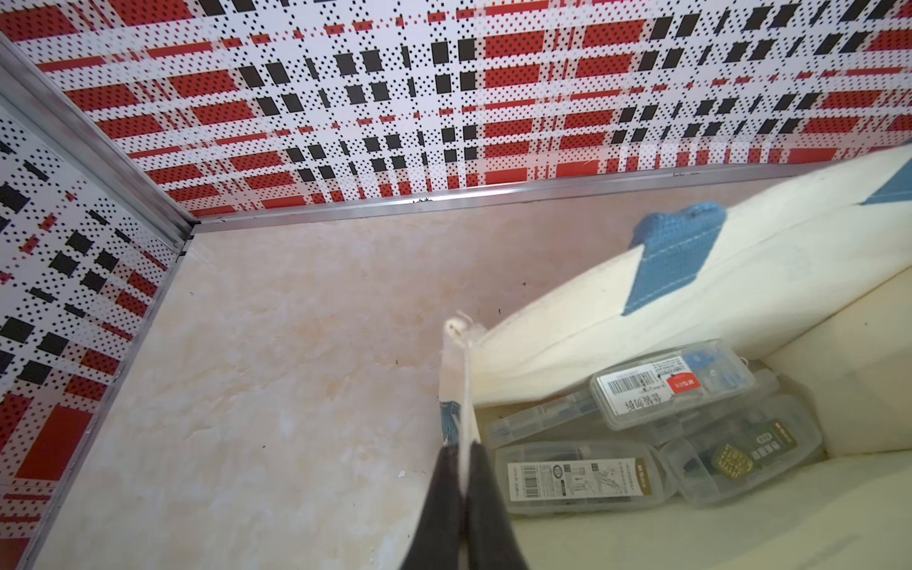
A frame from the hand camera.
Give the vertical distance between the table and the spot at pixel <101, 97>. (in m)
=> Measured up from the table, the spot at pixel <101, 97> is at 0.176 meters.
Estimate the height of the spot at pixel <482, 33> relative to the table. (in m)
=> Measured up from the table, the spot at pixel <482, 33> is at 0.190 meters.
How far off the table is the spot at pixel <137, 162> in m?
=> The spot at pixel <137, 162> is 0.095 meters above the table.
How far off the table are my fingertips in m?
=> The fingertips are 0.236 meters off the table.
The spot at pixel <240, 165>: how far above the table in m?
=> Measured up from the table, the spot at pixel <240, 165> is at 0.066 meters.
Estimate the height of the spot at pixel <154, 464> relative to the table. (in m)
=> The spot at pixel <154, 464> is 0.000 meters above the table.
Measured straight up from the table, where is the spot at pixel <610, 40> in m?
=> The spot at pixel <610, 40> is 0.169 meters above the table.
